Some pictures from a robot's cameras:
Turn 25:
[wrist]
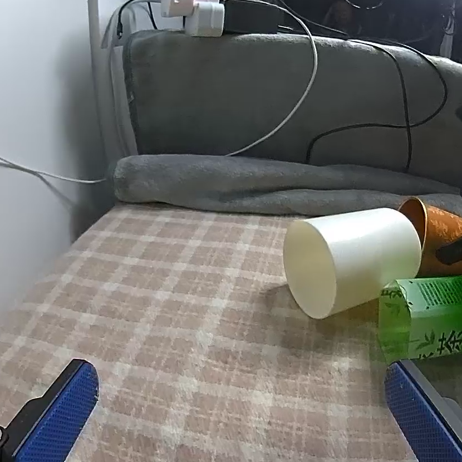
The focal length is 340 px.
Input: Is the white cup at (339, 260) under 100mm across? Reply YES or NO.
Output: YES.
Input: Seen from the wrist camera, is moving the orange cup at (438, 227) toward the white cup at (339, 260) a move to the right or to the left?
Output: Left.
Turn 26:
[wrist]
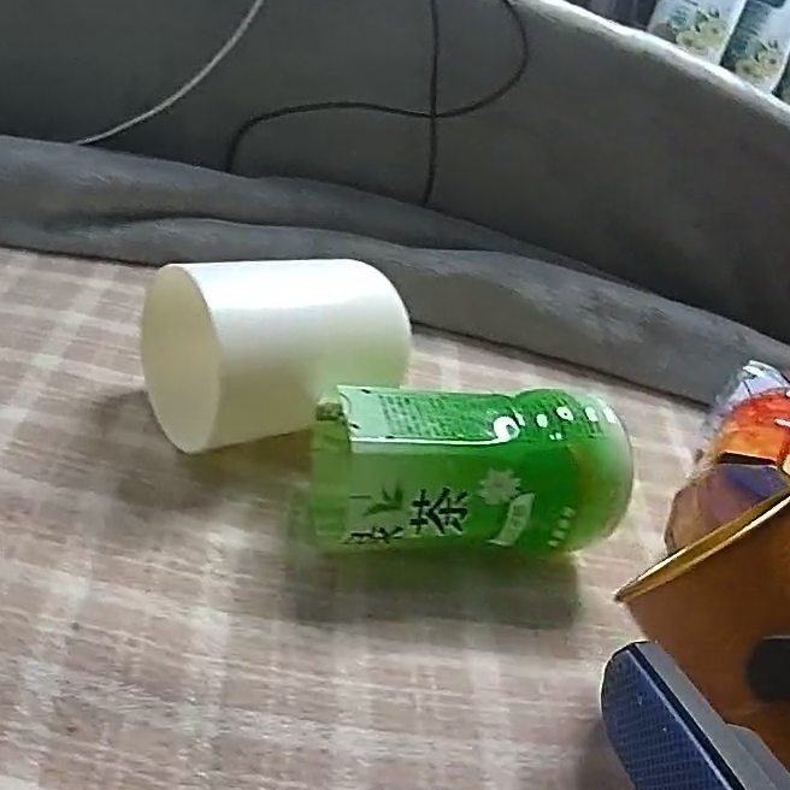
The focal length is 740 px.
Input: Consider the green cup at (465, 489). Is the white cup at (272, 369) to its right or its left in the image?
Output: Left.
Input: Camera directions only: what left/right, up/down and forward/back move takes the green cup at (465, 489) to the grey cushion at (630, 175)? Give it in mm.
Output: Right by 141mm, up by 171mm, forward by 145mm.
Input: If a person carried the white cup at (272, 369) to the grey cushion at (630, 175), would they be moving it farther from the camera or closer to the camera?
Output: Farther.
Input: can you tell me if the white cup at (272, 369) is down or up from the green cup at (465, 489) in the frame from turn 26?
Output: Up.
